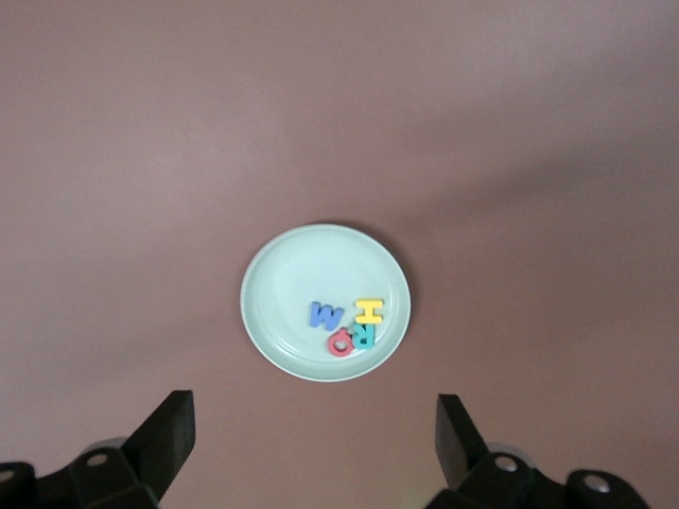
distance gripper fingertips→the pale mint green plate seen at (333, 265)?
Answer:
33.6cm
